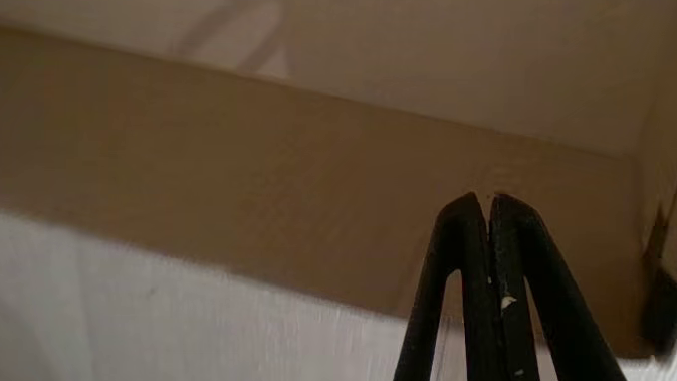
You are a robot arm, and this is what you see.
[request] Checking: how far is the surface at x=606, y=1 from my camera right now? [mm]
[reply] 209
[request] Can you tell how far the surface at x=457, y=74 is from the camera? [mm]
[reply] 236
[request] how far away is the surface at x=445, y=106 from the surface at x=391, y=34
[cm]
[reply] 3.2
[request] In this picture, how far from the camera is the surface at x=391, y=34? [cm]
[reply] 24.0
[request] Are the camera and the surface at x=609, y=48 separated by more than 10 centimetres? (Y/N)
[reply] Y.
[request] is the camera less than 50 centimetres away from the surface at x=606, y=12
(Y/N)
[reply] Y.
